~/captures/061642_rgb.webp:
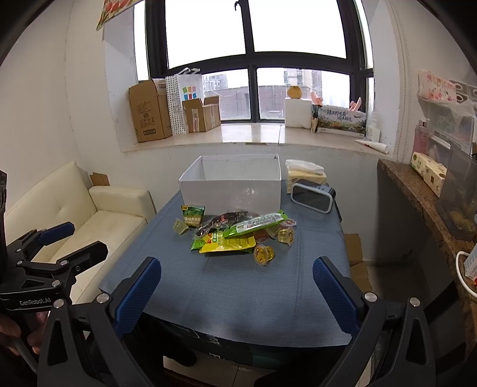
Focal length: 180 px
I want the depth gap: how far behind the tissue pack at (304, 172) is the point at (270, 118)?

Something like 61.0cm.

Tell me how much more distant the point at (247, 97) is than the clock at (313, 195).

About 61.2cm.

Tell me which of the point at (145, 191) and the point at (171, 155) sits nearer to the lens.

It looks like the point at (171, 155) is nearer.

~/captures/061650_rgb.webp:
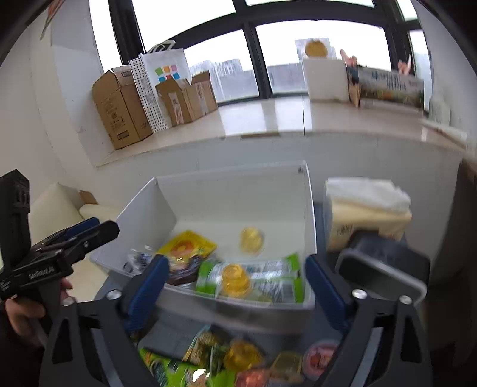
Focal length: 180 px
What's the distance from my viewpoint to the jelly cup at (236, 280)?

It's roughly 22.2cm from the lens.

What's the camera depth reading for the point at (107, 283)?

Close to 30.0cm.

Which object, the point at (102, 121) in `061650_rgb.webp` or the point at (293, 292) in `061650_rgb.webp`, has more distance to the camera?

I think the point at (102, 121) in `061650_rgb.webp`.

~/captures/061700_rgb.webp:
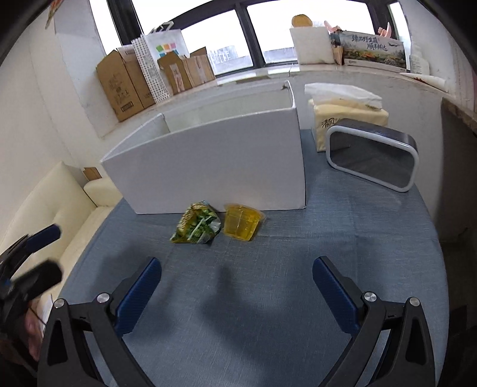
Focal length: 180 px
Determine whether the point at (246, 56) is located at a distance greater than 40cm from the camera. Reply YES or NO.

YES

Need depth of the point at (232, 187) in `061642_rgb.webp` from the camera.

Close to 48.2cm.

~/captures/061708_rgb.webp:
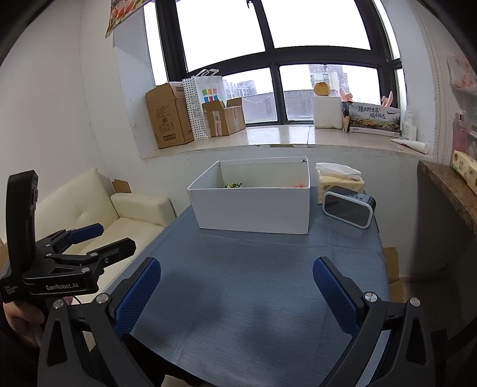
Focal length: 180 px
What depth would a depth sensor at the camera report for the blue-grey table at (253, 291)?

I'd say 29.7cm.

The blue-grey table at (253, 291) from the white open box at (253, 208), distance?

Roughly 17.9cm in a straight line.

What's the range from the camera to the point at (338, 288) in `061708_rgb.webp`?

Depth: 7.8cm.

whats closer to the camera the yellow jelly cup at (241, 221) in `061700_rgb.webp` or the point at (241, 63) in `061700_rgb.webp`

It looks like the yellow jelly cup at (241, 221) in `061700_rgb.webp` is nearer.

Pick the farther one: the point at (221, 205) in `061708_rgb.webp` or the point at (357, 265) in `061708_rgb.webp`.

That's the point at (221, 205) in `061708_rgb.webp`.

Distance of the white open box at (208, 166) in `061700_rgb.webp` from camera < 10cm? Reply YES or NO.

NO

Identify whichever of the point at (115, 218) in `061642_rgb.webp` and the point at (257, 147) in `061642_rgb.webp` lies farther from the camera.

The point at (115, 218) in `061642_rgb.webp` lies farther out.

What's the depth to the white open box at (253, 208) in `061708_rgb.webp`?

It's roughly 40.0cm from the lens.

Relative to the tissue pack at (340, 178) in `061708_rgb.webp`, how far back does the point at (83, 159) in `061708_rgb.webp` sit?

The point at (83, 159) in `061708_rgb.webp` sits 59.1cm further back.

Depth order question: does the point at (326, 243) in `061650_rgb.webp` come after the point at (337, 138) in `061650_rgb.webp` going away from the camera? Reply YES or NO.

NO

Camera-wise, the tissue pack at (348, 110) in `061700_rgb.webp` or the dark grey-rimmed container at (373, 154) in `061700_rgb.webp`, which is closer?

The dark grey-rimmed container, by the look of it.

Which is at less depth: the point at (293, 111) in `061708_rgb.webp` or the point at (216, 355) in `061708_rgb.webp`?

The point at (216, 355) in `061708_rgb.webp`, by the look of it.

